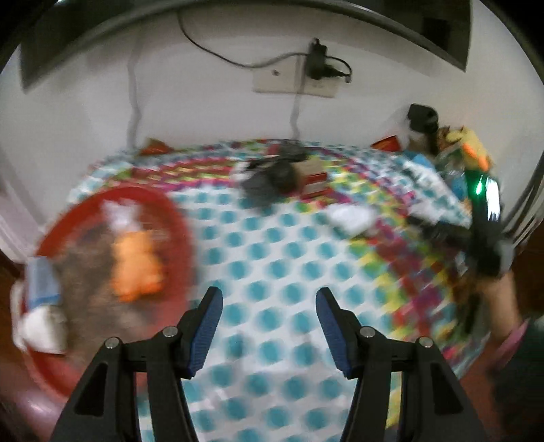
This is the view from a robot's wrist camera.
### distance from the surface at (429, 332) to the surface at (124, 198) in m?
0.471 meters.

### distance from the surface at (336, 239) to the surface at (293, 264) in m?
0.071 meters.

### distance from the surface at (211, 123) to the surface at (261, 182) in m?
0.221 meters.

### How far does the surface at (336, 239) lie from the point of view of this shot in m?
0.264 meters.

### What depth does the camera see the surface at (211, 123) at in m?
0.383 meters.

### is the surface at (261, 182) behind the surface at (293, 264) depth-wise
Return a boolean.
True

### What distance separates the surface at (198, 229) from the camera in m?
0.266 meters.

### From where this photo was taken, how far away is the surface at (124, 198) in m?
0.273 meters.

